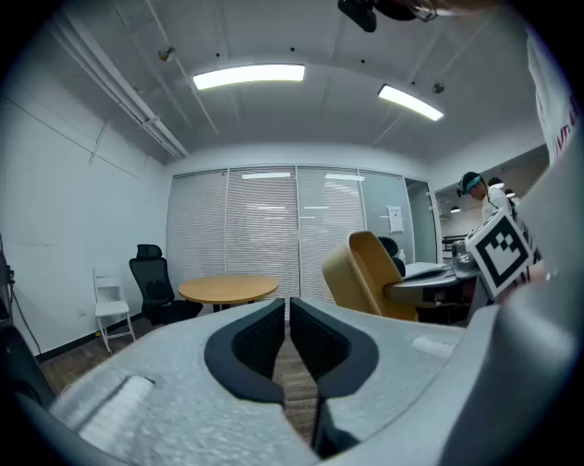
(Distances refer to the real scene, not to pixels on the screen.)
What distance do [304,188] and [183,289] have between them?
6.618 feet

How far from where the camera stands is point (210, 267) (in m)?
1.897

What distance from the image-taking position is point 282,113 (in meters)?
2.222

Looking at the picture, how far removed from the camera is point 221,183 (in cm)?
203.7

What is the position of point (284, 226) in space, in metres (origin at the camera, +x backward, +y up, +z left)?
(-2.053, 0.096, 0.117)

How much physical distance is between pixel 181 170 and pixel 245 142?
1.262 metres

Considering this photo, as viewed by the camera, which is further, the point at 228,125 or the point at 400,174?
the point at 400,174

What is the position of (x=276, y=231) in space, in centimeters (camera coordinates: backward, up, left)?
(-203.8, 2.7, 22.5)

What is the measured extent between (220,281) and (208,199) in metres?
1.344

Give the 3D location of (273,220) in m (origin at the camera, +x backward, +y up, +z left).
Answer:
(-2.049, 0.193, 0.268)

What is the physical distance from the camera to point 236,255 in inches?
76.85

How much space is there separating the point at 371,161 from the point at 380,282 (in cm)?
291.8

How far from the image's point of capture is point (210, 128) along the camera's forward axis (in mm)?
2087

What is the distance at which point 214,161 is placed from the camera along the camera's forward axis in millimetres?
2056

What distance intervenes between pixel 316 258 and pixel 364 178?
5.484 ft

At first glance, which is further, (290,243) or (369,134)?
(369,134)

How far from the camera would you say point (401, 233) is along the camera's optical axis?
2.211 m

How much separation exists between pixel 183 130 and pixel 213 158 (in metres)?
1.195

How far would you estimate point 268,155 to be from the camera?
84.08 inches

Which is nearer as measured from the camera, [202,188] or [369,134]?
[202,188]

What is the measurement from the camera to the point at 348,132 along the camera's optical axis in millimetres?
2303
